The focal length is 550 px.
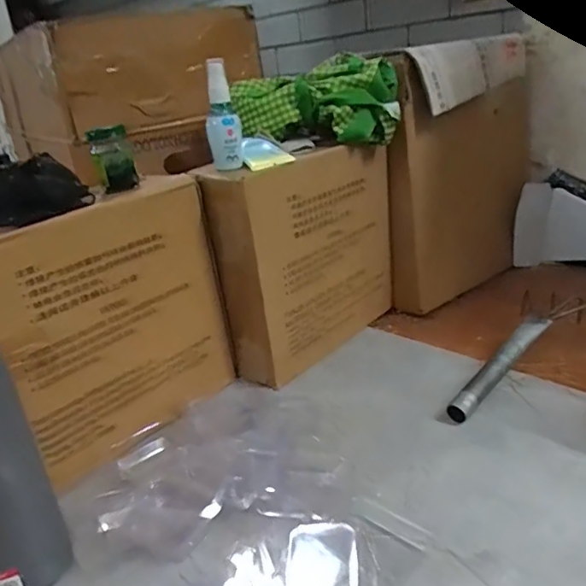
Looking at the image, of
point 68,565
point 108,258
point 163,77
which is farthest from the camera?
point 163,77

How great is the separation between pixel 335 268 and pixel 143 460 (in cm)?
34.6

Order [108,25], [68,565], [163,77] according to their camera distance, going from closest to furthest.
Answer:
1. [68,565]
2. [108,25]
3. [163,77]

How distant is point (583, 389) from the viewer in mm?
643

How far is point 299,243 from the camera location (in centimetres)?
69.1

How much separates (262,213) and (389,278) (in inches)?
11.98

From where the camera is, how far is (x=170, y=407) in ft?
2.165

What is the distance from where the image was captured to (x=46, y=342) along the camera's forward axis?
53.6 centimetres

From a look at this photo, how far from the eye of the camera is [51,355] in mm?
543

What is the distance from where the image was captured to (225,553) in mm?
485

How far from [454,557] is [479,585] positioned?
2.8 cm

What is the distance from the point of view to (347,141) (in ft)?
2.298

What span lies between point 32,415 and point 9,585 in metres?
0.156

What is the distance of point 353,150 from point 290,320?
0.240m

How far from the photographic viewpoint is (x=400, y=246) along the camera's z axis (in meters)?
0.842

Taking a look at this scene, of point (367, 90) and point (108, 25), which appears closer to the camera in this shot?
point (367, 90)

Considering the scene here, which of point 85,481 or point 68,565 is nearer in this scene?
point 68,565

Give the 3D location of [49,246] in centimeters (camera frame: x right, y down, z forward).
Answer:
(-23.1, -4.4, 52.5)

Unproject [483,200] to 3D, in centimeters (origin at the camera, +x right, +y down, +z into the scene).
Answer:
(31.0, -15.1, 89.9)

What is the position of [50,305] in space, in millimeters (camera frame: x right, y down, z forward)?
(-236, 12, 537)

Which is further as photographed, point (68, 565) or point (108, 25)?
point (108, 25)

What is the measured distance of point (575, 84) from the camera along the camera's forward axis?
2.985 ft

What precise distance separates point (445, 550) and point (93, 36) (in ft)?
2.524
